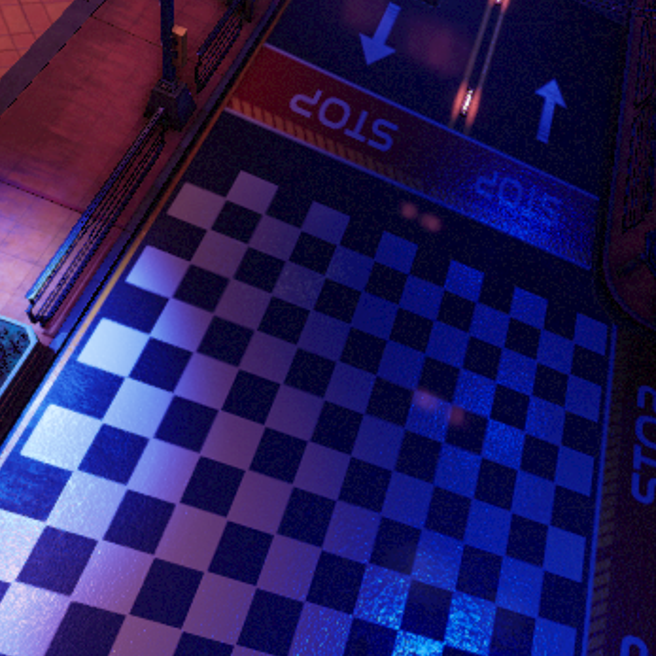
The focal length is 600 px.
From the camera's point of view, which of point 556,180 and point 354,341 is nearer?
point 354,341

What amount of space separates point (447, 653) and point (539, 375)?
247 inches

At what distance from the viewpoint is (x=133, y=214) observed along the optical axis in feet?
44.2

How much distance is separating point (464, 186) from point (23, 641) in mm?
13122

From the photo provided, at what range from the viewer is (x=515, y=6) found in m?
19.4

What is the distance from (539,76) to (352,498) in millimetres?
14414

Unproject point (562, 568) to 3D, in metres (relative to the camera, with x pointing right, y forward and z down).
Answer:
(4.99, 12.34, 5.05)

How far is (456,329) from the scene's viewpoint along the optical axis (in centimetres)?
1408

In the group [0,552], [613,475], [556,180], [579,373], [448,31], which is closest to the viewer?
[0,552]

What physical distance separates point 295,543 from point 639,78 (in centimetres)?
1851

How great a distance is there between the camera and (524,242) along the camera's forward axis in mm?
15498

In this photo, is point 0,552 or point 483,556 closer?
point 0,552

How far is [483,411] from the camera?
1340 centimetres

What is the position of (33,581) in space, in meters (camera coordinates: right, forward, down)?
(-4.56, 10.86, 4.01)

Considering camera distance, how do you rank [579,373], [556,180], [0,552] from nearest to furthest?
[0,552] → [579,373] → [556,180]

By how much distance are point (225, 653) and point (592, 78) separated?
1915 cm

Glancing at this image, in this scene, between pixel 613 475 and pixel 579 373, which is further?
pixel 579 373

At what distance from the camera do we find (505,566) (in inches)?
479

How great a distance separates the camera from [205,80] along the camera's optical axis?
49.6 feet

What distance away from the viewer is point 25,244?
12.8 meters

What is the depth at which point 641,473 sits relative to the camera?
1351 centimetres

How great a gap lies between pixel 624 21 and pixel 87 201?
19.5 m

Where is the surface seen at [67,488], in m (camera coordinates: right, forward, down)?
(-4.32, 11.46, 2.71)
